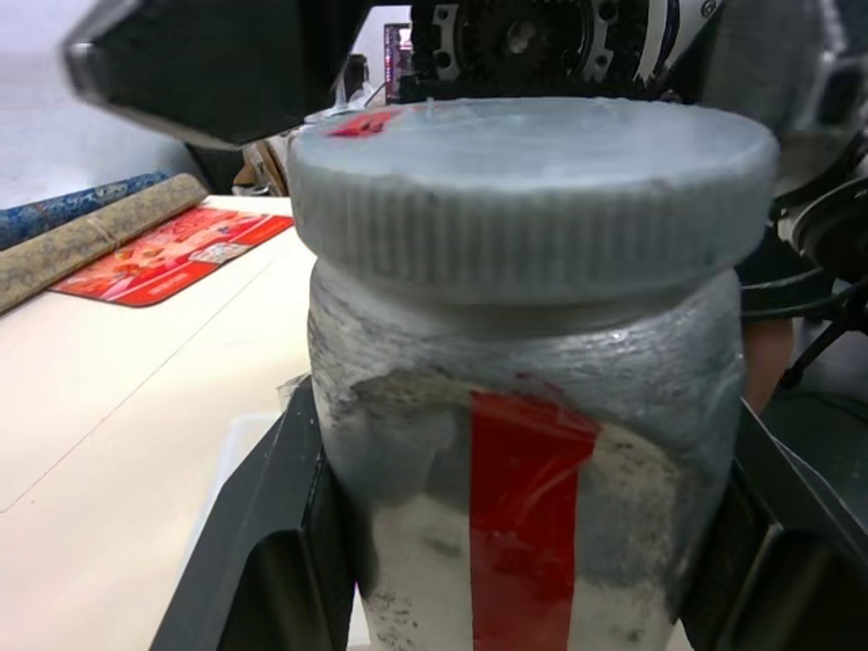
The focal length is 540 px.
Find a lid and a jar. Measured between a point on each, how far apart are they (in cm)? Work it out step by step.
Lid: at (552, 200), depth ≈ 4.7 cm
Jar: at (525, 342), depth ≈ 5.2 cm
Gap in the image plane ≈ 1.3 cm
Depth gap = 5.2 - 4.7 = 0.5 cm
Total distance = √(gap in the image plane² + depth gap²) = √(1.3² + 0.5²) = 1.4 cm
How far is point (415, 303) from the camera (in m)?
0.053
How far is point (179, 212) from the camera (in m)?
0.815
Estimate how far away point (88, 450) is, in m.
0.347
